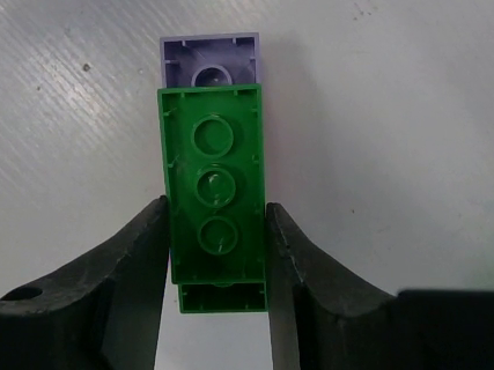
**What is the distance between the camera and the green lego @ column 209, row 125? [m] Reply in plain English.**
The camera is separated from the green lego @ column 209, row 125 by 0.133 m.

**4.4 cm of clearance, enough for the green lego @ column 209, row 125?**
Yep.

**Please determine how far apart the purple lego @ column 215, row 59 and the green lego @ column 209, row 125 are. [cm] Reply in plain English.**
The distance from the purple lego @ column 215, row 59 to the green lego @ column 209, row 125 is 2.3 cm.

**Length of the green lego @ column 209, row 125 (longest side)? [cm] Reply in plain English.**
The length of the green lego @ column 209, row 125 is about 6.9 cm.

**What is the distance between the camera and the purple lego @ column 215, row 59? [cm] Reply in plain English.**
Along the camera's viewing axis, the purple lego @ column 215, row 59 is 14.2 cm out.

